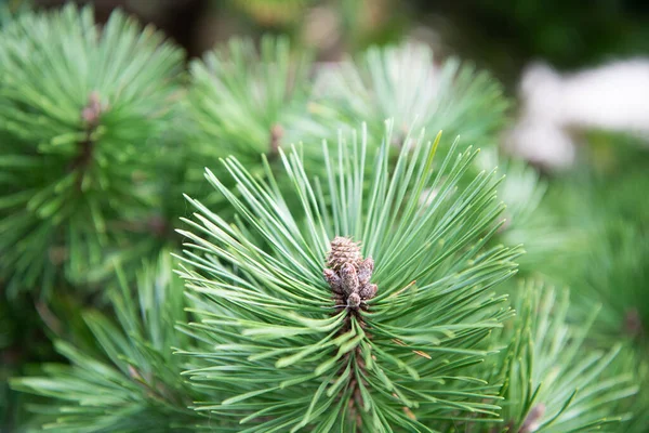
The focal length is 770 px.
The real width of the young pine cone located at (349, 273) is roughly 1.2 cm.
The actual length of the young pine cone located at (349, 273) is close to 1.8 cm.
